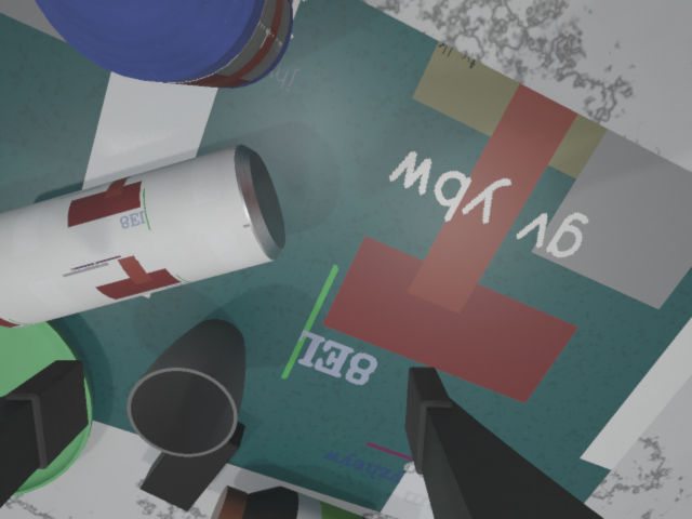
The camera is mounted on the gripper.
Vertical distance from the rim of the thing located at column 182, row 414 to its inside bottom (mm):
58 mm
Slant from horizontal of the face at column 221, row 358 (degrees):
85 degrees
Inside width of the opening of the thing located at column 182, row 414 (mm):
45 mm
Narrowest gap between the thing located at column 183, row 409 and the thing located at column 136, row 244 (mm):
27 mm
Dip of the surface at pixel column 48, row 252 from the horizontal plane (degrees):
18 degrees
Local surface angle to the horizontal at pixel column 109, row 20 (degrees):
54 degrees
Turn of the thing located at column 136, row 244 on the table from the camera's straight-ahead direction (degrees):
78 degrees
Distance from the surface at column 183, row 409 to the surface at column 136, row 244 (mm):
97 mm
